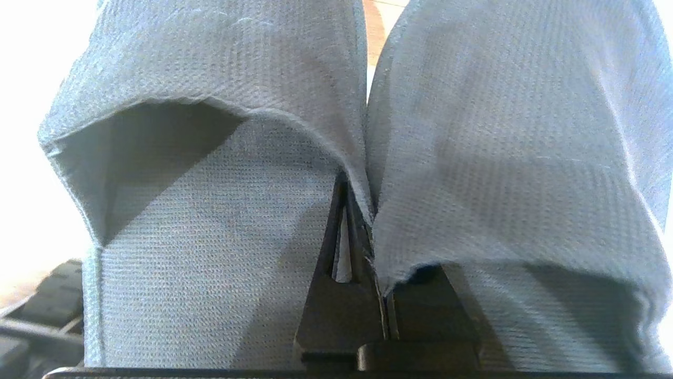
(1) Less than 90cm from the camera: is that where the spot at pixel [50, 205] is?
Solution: yes
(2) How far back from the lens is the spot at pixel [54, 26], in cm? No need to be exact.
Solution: 41cm
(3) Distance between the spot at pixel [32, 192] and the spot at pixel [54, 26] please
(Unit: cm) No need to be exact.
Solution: 23cm
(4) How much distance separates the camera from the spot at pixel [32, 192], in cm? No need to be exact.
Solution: 48cm
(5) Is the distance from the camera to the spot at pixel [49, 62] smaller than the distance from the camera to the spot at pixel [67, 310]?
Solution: no
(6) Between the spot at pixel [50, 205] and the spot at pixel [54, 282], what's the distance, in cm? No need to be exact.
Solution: 16cm
